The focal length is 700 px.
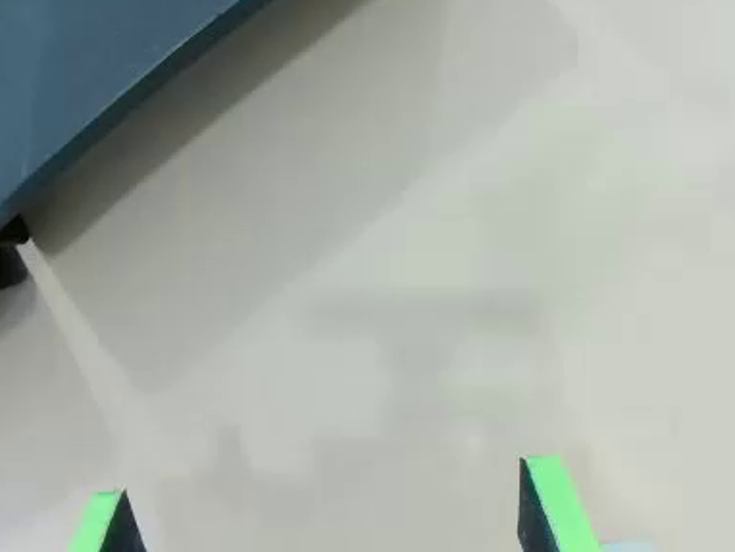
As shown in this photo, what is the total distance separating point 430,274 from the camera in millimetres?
249

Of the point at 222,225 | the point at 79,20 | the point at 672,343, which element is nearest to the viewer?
the point at 79,20

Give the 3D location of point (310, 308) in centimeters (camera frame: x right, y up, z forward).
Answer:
(-2.0, -1.2, 25.1)

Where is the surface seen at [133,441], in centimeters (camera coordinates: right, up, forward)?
(-8.9, -6.3, 25.1)

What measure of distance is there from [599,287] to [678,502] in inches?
3.34

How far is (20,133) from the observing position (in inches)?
7.80

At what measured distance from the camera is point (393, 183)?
25.4cm

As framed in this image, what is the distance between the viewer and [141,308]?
0.842 feet

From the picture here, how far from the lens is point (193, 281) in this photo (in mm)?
256

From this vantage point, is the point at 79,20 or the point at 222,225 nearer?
the point at 79,20

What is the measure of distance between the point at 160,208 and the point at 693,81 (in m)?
0.215

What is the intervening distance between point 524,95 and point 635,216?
61 mm

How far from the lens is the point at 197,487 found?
246 mm

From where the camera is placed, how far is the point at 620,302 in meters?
0.241

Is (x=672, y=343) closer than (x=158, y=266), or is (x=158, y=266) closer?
(x=672, y=343)

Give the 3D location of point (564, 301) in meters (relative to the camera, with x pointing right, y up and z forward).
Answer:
(0.070, -0.009, 0.243)

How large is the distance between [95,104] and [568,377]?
18.3 centimetres

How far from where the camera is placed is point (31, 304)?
26.1cm

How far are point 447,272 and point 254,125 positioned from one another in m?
0.092

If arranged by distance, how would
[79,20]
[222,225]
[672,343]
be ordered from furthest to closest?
[222,225]
[672,343]
[79,20]

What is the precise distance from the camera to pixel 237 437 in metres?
0.247

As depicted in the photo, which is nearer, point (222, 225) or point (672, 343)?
point (672, 343)

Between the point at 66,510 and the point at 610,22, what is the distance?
29.1 centimetres
